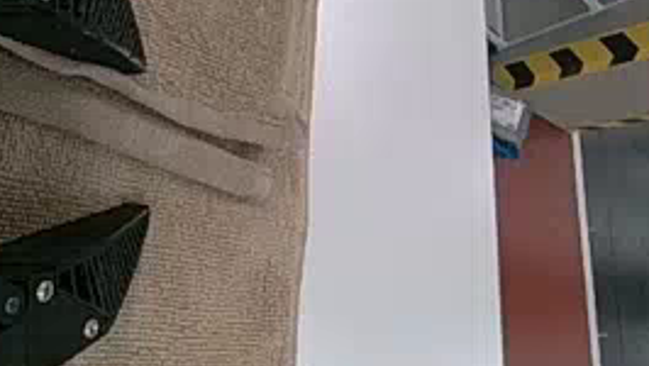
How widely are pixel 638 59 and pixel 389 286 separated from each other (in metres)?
1.905

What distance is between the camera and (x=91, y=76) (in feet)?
0.599

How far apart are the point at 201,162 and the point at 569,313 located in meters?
2.554

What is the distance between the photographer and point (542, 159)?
2.436 m

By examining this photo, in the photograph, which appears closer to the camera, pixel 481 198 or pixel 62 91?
pixel 62 91

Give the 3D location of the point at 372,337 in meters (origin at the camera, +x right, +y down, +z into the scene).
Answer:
(0.026, 0.083, 0.292)

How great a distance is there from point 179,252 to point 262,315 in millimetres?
47

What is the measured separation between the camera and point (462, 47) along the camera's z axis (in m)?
0.402

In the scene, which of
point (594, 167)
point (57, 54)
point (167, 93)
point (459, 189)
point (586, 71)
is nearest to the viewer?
point (57, 54)

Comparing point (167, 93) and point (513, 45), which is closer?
point (167, 93)

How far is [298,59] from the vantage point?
26.1 centimetres

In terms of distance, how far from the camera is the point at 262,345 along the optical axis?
22.9 cm

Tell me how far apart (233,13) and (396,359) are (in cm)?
20.5

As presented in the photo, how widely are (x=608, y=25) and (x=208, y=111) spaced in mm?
2017

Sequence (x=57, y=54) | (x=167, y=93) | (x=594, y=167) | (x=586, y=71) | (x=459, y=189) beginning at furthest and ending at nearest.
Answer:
(x=594, y=167) → (x=586, y=71) → (x=459, y=189) → (x=167, y=93) → (x=57, y=54)

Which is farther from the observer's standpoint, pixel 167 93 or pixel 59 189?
pixel 167 93

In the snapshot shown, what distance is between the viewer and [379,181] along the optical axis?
312 mm

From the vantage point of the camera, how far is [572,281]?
2.481 meters

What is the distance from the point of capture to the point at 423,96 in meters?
0.356

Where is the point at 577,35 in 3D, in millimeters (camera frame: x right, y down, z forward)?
(944, -551, 1918)

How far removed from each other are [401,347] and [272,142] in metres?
0.147

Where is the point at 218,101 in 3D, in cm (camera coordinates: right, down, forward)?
(-4.5, -3.5, 22.4)

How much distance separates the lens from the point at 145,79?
0.201 m
